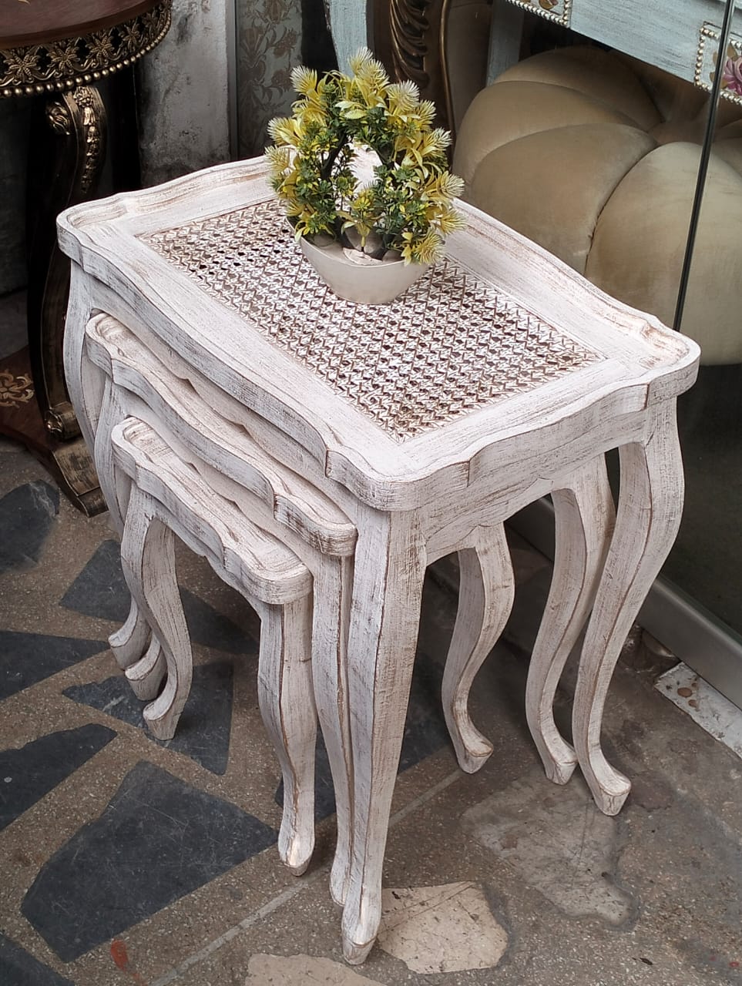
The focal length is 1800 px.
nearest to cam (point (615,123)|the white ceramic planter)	the white ceramic planter
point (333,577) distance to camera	1.56 m
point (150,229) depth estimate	1.80 m
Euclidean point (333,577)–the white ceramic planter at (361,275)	0.29 m
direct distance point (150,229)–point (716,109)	0.58 m
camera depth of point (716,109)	1.81 m
